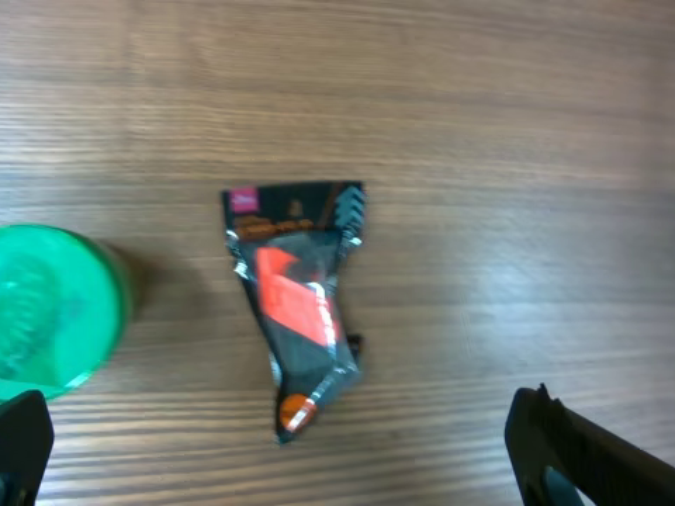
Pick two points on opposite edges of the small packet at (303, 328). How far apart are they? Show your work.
True size ≈ 12.7 cm
Opposite edges: (292, 185), (311, 420)
Size in pixels = √((311 − 292)² + (420 − 185)²) = 236 px
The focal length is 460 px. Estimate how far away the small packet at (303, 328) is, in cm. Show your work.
Distance from the camera = focal length × true size / size in pixels = 460 × 12.7 / 236 = 24.8 cm
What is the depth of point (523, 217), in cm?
30.7
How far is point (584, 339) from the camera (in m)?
0.315
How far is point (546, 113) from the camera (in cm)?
31.4
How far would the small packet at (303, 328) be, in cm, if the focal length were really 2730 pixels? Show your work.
Distance from the camera = focal length × true size / size in pixels = 2730 × 12.7 / 236 = 146.9 cm
